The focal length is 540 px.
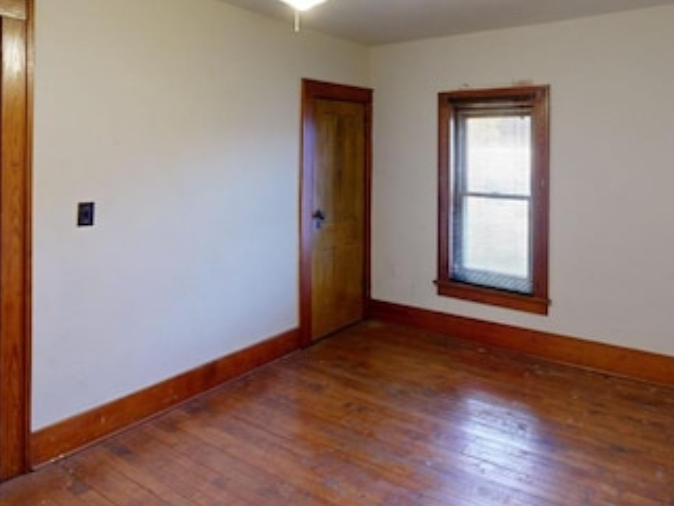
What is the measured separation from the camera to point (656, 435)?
9.04ft

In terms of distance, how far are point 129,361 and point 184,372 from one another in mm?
379

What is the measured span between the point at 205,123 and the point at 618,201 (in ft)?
9.13

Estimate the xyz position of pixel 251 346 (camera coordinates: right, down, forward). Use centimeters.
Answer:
(-55, 63, 398)

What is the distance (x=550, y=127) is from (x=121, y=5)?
2807 millimetres

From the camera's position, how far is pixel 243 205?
3.84m

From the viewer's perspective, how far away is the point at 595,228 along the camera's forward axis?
3542 millimetres

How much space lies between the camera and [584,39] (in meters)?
3.41

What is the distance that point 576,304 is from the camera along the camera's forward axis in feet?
12.1

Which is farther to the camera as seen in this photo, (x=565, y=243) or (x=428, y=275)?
(x=428, y=275)

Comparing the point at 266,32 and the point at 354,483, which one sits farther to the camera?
the point at 266,32

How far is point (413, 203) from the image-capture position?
4.58 m

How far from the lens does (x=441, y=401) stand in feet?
11.0

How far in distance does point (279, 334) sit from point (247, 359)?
0.33 metres

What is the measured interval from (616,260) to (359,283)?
223cm

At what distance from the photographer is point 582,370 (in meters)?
3.66

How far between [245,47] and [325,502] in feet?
9.22

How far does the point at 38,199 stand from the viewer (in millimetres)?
2835

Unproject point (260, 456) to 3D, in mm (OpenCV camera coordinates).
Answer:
(-352, 1006, 2908)

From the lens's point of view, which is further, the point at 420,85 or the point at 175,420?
the point at 420,85

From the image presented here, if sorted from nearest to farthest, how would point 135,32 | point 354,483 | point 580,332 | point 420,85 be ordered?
point 354,483 < point 135,32 < point 580,332 < point 420,85

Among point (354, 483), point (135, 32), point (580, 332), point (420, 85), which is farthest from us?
point (420, 85)

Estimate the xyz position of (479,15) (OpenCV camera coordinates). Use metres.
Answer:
(0.99, -1.65, 3.48)
